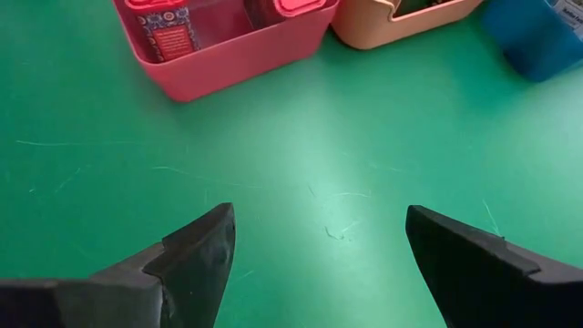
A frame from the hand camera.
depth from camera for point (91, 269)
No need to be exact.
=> Point (91, 269) is at a depth of 23 centimetres.
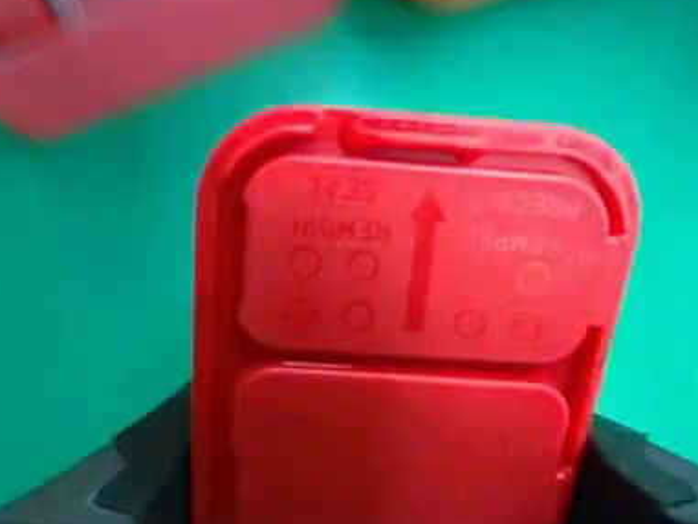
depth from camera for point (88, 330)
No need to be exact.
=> Point (88, 330) is at a depth of 24 centimetres.
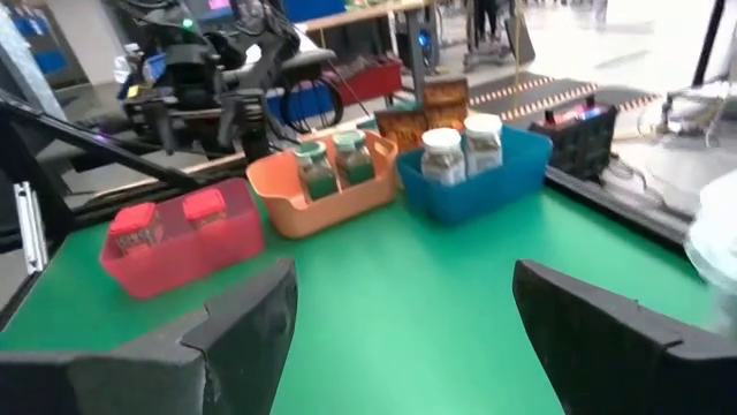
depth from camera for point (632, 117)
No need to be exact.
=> Point (632, 117) is at a depth of 269 centimetres.
